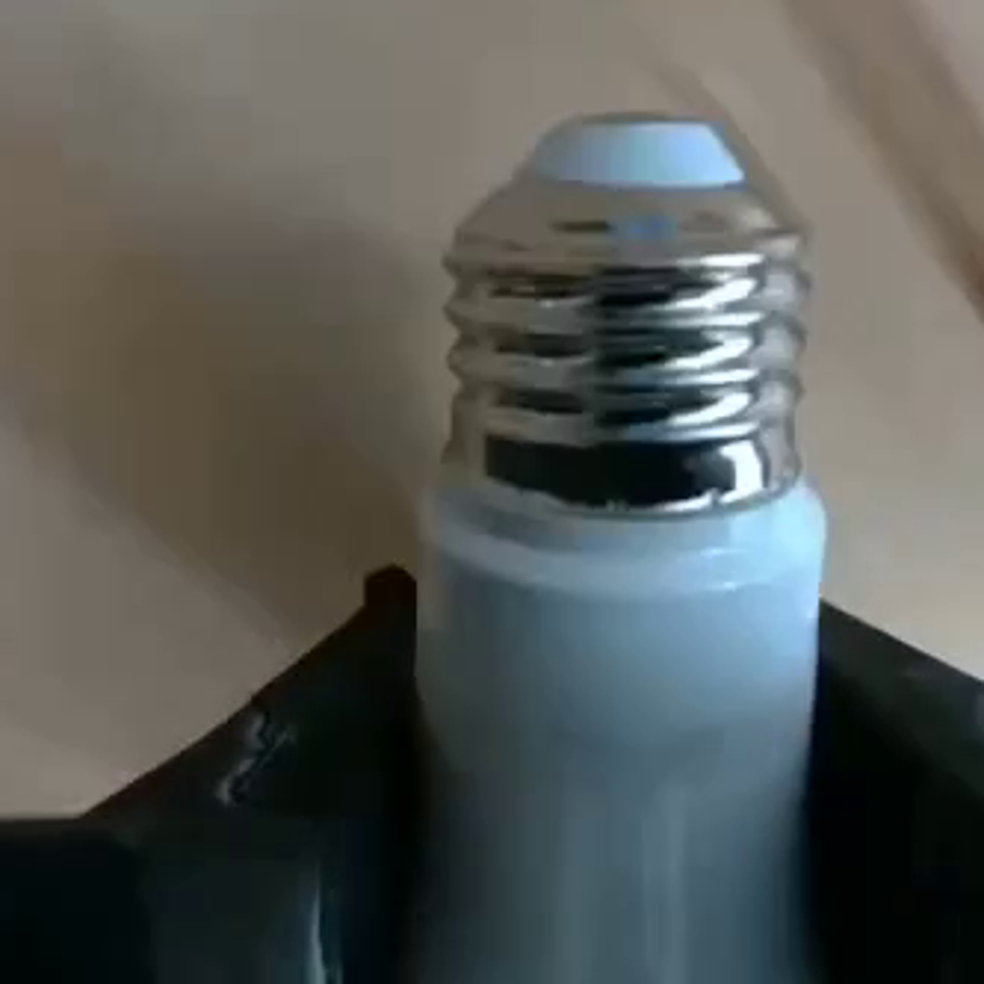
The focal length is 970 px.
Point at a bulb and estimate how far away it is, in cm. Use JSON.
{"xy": [622, 509], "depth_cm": 7.1}
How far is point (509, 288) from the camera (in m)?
0.071
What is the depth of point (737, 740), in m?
0.073
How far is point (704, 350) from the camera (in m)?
0.069
